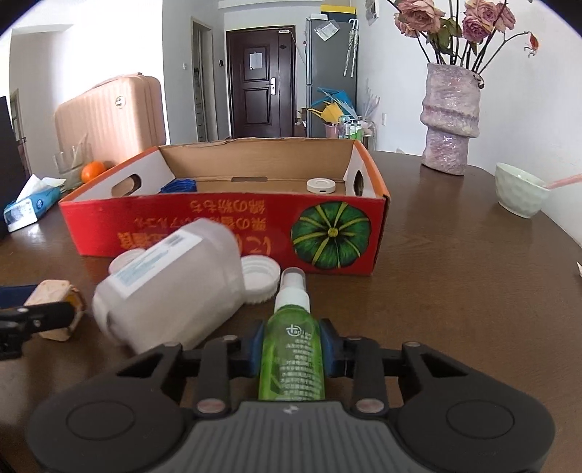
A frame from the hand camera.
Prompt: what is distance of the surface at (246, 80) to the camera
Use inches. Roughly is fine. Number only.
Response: 152

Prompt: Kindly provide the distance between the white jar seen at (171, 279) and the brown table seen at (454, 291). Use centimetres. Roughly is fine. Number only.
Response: 21

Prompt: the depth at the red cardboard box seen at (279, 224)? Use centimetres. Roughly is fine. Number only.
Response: 20

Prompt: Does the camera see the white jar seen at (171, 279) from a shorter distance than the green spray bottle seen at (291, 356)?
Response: nope

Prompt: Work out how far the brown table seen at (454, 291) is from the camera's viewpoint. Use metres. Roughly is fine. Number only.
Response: 0.20

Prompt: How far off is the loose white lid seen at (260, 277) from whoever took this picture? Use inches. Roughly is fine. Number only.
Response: 8

